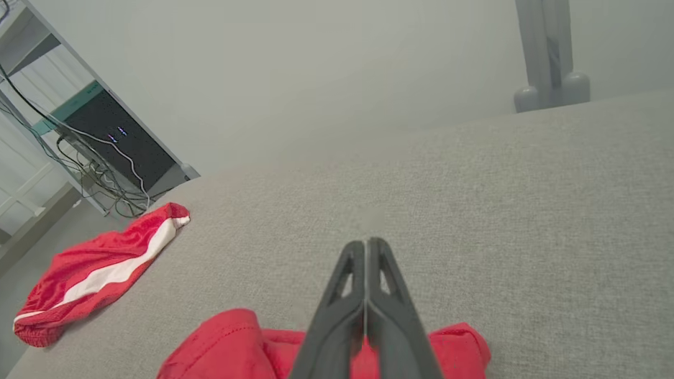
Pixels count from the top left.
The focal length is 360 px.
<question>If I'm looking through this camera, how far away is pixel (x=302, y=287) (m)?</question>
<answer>0.297 m from the camera.</answer>
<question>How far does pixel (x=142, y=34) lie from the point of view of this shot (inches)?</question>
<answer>About 31.8 in from the camera.</answer>
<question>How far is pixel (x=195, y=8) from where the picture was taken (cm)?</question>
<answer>It's 71.2 cm away.</answer>
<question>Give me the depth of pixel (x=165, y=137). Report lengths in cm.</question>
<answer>Roughly 106.1 cm.</answer>
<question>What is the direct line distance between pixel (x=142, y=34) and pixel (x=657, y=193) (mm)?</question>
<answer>Around 937 mm.</answer>
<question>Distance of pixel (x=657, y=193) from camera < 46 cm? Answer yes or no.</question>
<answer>Yes.</answer>
